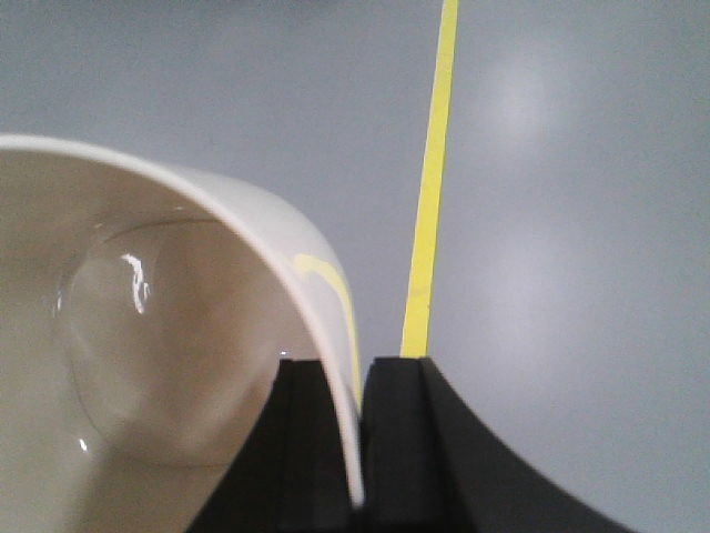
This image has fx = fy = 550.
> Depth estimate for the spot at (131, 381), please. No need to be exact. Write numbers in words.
One hundred ninety-five millimetres.
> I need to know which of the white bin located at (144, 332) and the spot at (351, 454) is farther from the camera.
The white bin located at (144, 332).
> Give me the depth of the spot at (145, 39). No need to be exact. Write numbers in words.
One thousand five hundred fifty-nine millimetres.
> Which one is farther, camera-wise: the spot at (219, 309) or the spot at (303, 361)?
The spot at (219, 309).
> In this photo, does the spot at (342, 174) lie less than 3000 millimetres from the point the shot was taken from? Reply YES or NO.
YES.
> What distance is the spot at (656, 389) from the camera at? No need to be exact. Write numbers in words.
Nine hundred eighty-four millimetres.
